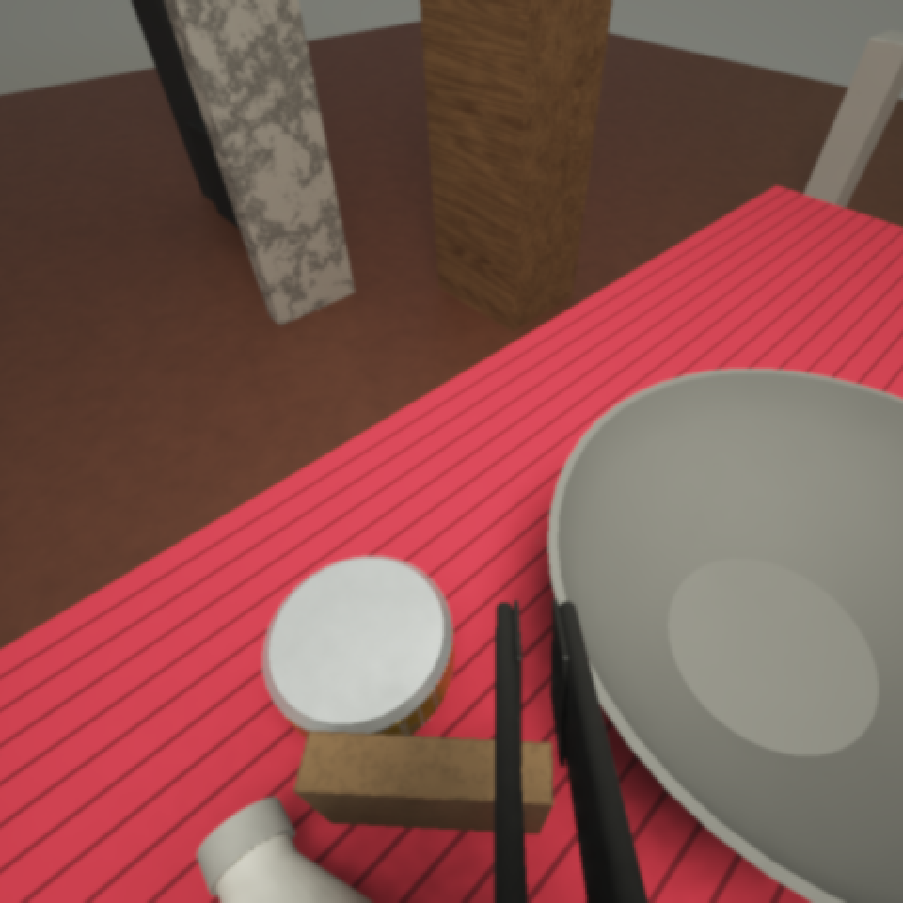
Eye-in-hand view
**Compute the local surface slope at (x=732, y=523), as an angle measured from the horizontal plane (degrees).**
45 degrees.

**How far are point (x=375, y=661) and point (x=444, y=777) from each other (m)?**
0.067 m.

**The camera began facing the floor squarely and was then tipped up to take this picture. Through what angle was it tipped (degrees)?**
42 degrees.

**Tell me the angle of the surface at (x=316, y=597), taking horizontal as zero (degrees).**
0 degrees.

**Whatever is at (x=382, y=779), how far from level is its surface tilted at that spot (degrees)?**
0 degrees.

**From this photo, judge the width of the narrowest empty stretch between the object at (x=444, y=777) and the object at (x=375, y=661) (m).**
0.006 m.

